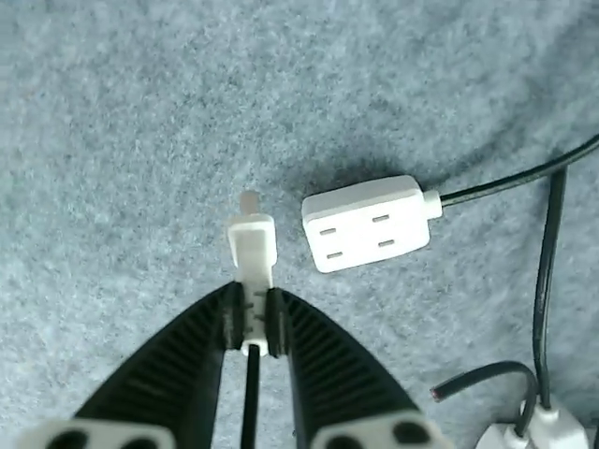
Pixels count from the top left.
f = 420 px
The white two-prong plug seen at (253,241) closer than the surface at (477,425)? Yes
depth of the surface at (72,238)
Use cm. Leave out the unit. 20.3
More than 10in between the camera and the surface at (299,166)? No
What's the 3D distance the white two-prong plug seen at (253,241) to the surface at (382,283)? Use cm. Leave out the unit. 13.0
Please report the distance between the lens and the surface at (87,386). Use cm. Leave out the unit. 24.5
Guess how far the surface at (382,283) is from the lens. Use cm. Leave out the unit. 24.1
